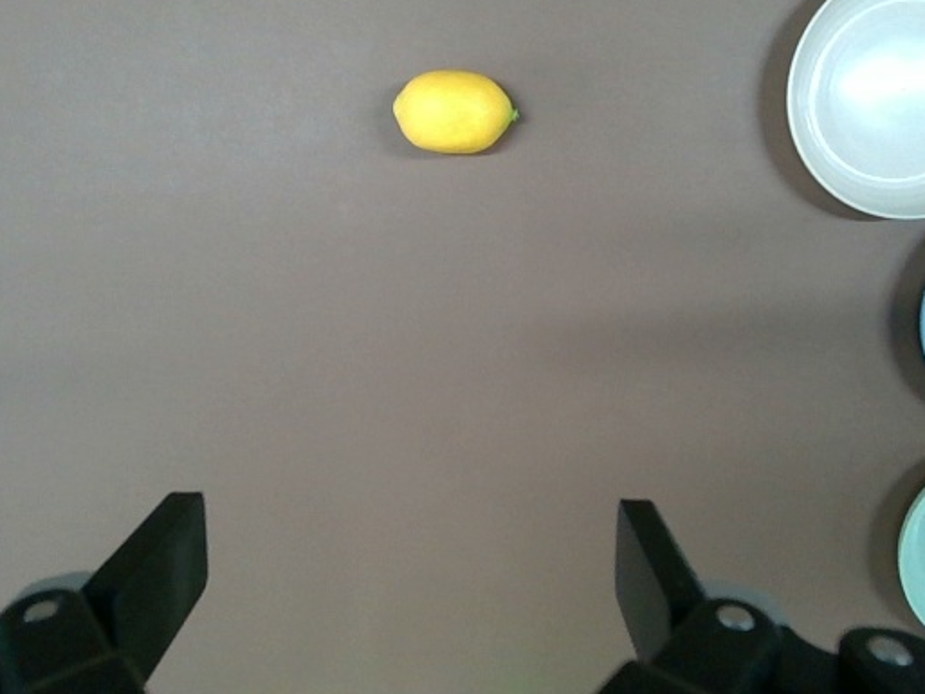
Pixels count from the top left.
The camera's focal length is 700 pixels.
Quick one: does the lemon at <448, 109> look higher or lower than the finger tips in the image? higher
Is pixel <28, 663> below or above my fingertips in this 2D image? below
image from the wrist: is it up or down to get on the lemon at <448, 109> up
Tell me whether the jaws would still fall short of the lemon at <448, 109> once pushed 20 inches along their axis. no
